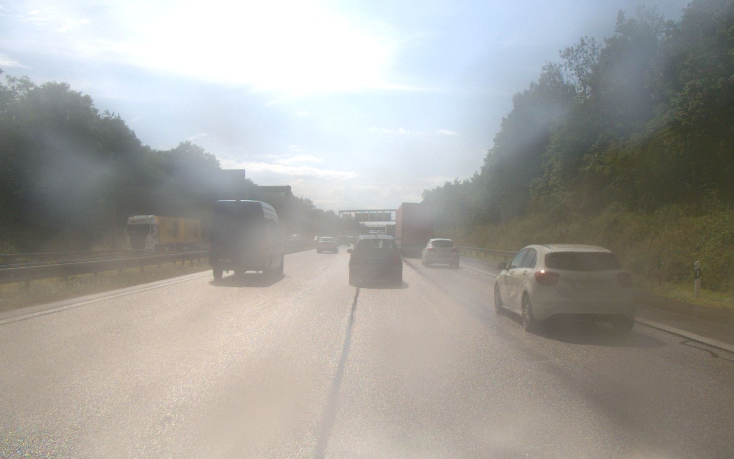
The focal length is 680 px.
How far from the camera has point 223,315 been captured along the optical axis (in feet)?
43.7

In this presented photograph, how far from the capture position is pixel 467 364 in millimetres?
8108

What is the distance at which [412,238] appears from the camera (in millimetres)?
53533

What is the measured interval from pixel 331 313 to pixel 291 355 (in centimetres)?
493

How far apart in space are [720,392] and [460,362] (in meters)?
2.97

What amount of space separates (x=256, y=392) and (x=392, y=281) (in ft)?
48.5

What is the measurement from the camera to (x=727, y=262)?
21976 millimetres

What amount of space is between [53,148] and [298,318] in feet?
227

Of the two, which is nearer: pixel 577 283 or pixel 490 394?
pixel 490 394

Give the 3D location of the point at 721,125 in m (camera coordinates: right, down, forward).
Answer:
(16.11, -4.51, 30.60)

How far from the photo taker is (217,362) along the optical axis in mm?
8380

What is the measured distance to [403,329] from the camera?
11.6 meters

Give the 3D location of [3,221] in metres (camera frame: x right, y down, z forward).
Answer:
(-35.29, -0.77, 67.22)

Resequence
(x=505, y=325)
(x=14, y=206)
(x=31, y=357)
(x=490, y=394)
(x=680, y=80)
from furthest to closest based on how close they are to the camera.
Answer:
(x=14, y=206) → (x=680, y=80) → (x=505, y=325) → (x=31, y=357) → (x=490, y=394)

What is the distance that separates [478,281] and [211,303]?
1188 cm

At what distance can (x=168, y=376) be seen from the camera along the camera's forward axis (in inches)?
297

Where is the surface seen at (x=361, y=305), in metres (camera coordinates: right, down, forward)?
(-0.14, 1.66, 15.58)

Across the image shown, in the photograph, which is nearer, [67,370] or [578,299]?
[67,370]

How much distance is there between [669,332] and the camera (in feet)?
37.2

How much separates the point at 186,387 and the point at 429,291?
42.8 ft

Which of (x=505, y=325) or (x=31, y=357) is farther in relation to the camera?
(x=505, y=325)

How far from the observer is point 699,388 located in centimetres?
706

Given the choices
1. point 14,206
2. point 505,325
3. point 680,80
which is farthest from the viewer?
point 14,206
